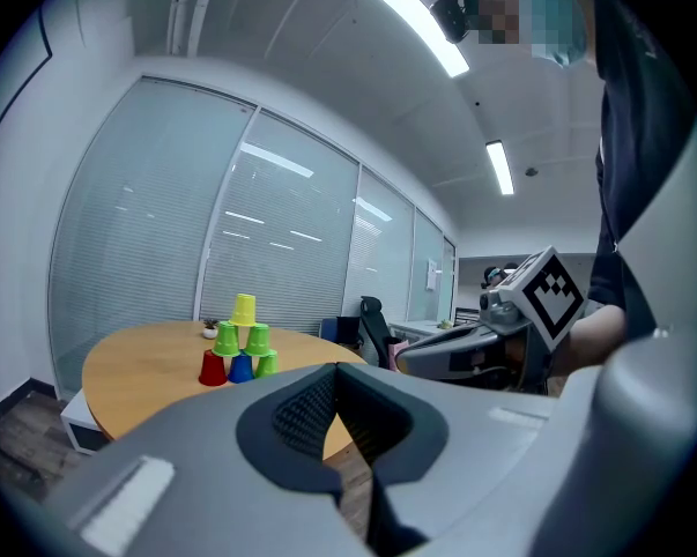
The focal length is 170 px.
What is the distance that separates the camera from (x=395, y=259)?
6.728 feet

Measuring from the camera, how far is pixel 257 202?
104.6 cm

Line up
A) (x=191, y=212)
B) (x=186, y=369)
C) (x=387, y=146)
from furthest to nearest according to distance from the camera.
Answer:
(x=387, y=146), (x=191, y=212), (x=186, y=369)

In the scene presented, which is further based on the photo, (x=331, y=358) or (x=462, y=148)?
(x=462, y=148)

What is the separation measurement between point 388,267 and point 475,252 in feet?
9.57

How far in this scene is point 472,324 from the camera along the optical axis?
18.4 cm

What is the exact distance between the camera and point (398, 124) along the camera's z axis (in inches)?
85.16

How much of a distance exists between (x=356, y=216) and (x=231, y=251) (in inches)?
44.82

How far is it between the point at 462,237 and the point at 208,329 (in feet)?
15.44

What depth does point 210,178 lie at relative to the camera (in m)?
0.83

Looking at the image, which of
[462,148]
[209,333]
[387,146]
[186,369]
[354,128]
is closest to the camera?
[186,369]

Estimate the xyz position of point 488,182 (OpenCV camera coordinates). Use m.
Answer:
(2.833, -1.937, 2.748)

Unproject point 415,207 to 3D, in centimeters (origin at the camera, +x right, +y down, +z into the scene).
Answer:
(99.5, -104.8, 240.2)

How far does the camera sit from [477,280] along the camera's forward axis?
3.69 metres

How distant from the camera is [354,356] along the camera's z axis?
0.75m

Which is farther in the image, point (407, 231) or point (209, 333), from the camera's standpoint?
point (407, 231)

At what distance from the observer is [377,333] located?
1407 millimetres

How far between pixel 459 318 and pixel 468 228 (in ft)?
7.07

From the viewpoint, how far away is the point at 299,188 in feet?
4.09

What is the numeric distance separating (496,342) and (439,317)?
3.48m

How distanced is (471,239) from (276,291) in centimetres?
426.7

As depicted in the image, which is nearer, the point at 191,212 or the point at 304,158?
the point at 191,212

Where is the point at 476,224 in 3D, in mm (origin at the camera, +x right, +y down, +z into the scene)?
(3018, -1259, 3526)
